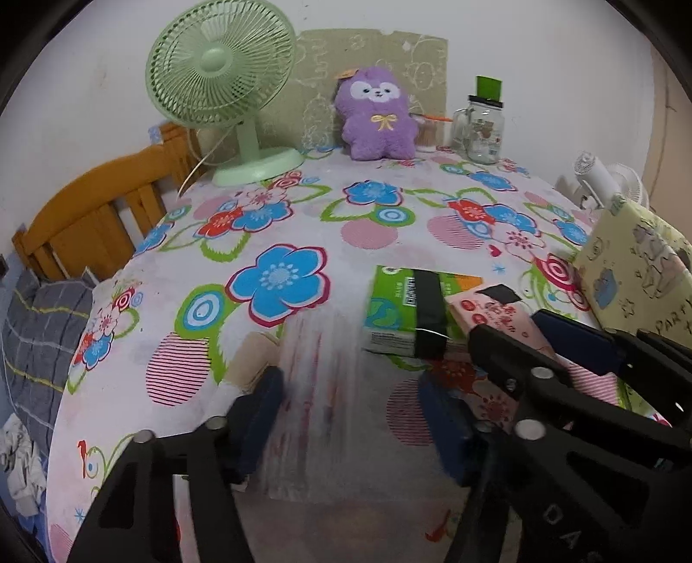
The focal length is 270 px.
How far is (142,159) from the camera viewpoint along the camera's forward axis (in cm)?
40.0

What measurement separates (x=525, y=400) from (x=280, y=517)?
114 mm

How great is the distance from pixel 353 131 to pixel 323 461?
47.0cm

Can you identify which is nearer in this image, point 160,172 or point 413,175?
point 413,175

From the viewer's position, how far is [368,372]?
14.7cm

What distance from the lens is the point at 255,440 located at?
0.250 feet

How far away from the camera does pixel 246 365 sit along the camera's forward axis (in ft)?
0.434

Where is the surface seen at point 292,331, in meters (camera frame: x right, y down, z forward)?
(-0.033, 0.017, 0.152)

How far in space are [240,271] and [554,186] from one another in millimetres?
929

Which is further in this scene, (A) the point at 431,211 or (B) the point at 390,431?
(A) the point at 431,211

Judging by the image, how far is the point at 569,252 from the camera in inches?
8.84

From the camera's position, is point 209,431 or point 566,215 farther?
point 566,215

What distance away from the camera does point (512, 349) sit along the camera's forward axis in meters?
0.085

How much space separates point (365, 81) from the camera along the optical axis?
0.371 metres

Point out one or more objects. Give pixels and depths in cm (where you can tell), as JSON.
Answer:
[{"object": "green tissue pack", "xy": [406, 312], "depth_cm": 14.5}, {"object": "clear plastic pack", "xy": [320, 381]}]

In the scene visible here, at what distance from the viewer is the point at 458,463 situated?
6.1 centimetres

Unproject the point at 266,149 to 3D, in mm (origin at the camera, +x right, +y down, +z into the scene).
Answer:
(-169, -314, 463)

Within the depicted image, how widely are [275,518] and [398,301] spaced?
0.436 feet
